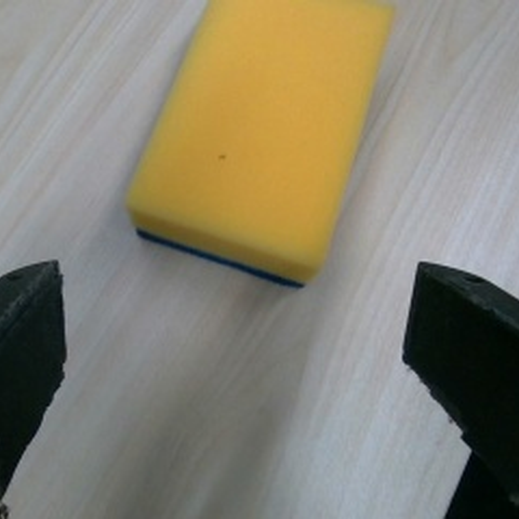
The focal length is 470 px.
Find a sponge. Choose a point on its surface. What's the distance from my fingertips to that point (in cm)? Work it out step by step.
Where the fingertips would meet: pixel (234, 290), depth ≈ 11.4 cm
Sponge: pixel (267, 130), depth ≈ 16.2 cm
Forward = object depth − fingertip depth = 16.2 − 11.4 = 4.8 cm
Right of the fingertips ≈ 1.5 cm
Down from the fingertips ≈ -5.2 cm
Total distance = √(forward² + right² + down²) = √(4.8² + 1.5² + (-5.2)²) = 7.2 cm
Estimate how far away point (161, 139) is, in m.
0.163
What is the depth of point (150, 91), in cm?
20.7
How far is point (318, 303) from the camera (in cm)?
18.1
